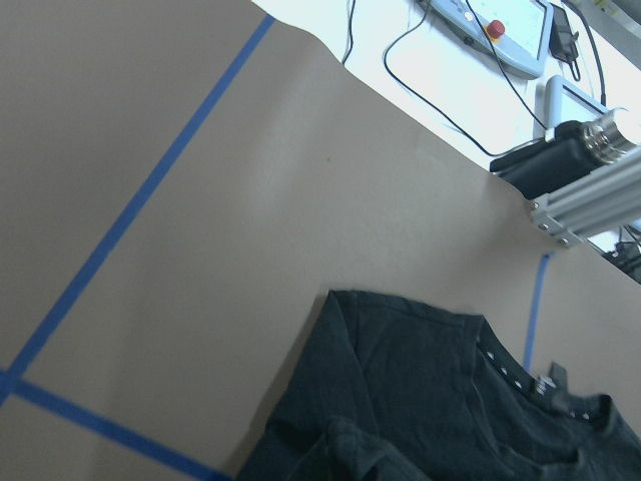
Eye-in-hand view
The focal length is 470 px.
the spot at (113, 211) vs the spot at (291, 98) nearer	The spot at (113, 211).
the spot at (132, 133) vs the spot at (308, 150) nearer	The spot at (132, 133).
the spot at (366, 315) range from camera	411 mm.
real distance the spot at (398, 405) to the spot at (113, 211)	280 mm.
estimated depth of the spot at (398, 405)	400 mm.
point-to-point distance the spot at (101, 141)–the spot at (132, 133)	25 mm.
